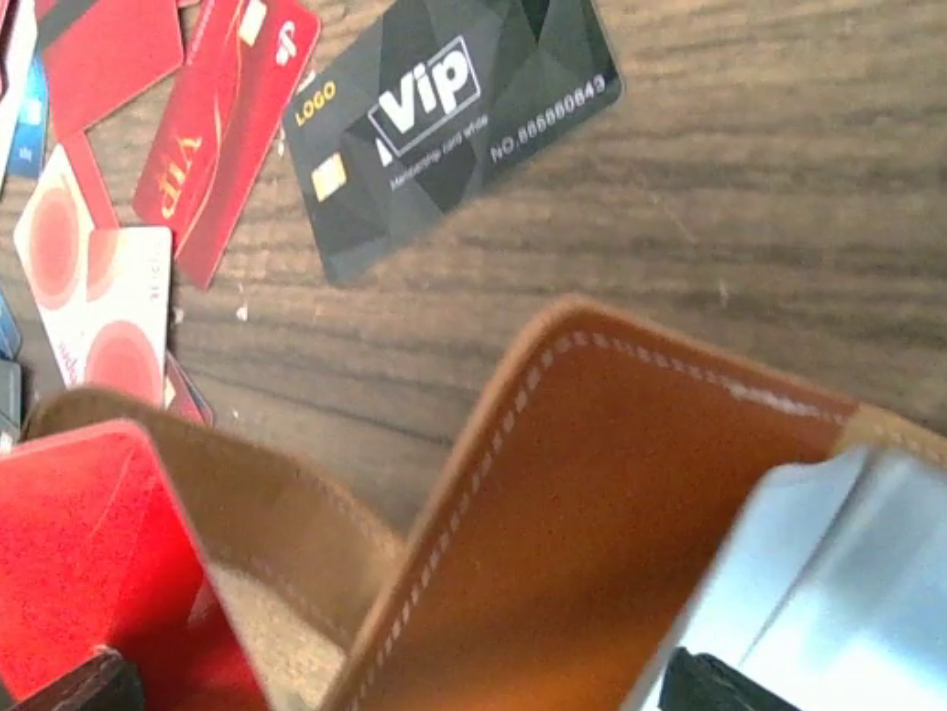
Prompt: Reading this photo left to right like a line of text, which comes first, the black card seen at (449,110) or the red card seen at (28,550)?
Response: the red card

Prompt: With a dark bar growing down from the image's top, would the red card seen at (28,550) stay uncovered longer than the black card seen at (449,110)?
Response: yes

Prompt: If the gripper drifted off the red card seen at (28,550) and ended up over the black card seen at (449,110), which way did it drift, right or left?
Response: right

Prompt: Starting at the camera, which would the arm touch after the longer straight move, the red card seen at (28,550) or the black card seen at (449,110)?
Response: the black card

